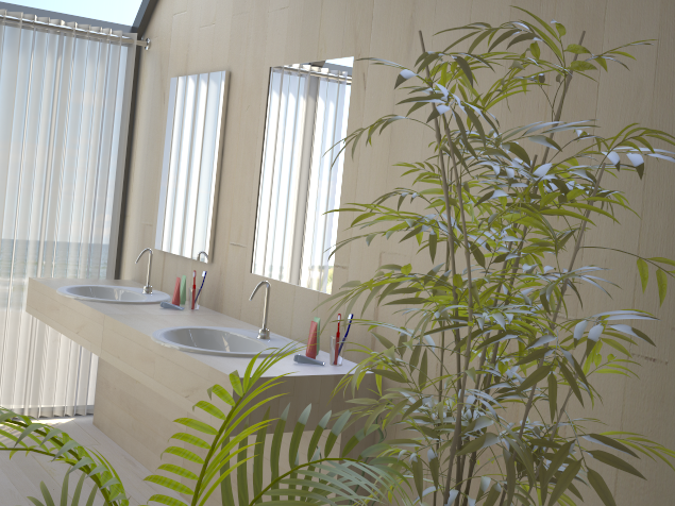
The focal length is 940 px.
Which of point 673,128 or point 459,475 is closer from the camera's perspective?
point 459,475

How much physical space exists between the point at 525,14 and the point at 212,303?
219cm

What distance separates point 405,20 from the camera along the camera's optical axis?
3.09 metres

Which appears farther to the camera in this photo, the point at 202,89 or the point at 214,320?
the point at 202,89

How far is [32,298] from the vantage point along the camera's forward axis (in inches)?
189

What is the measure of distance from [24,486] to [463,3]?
2.73 metres

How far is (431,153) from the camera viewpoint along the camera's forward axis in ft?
9.66

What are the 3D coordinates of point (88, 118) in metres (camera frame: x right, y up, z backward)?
(-1.31, 0.71, -5.02)

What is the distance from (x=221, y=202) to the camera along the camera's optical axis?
4244 millimetres

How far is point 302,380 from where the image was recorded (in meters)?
2.97

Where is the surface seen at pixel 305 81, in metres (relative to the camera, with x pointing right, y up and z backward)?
(-0.12, 0.67, -3.66)

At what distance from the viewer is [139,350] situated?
351 cm

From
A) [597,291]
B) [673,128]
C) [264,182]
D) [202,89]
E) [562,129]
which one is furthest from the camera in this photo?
[202,89]

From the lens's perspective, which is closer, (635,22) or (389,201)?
(635,22)

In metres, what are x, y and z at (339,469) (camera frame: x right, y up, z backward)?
(0.01, -0.40, -1.79)

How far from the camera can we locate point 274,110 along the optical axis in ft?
12.7

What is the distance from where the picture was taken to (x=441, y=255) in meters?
2.88

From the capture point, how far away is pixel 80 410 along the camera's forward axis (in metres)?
5.20

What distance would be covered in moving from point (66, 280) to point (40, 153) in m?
0.67

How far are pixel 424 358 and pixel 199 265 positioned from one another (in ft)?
8.20

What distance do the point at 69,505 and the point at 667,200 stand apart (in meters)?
2.78

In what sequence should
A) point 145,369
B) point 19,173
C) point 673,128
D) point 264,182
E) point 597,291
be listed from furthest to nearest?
point 19,173 > point 264,182 > point 145,369 > point 597,291 > point 673,128

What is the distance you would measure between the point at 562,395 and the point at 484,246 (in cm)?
78
